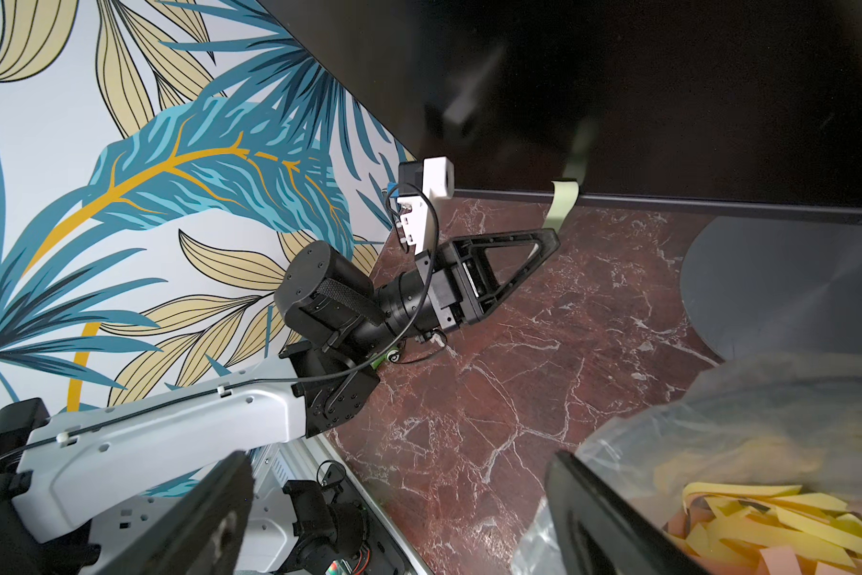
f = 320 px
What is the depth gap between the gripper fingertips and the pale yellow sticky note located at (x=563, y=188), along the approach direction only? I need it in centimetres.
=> 21.0 cm.
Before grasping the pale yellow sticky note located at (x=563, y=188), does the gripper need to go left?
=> No.
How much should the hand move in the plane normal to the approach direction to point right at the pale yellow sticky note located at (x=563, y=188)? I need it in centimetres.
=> Right by 13.6 cm and up by 3.3 cm.
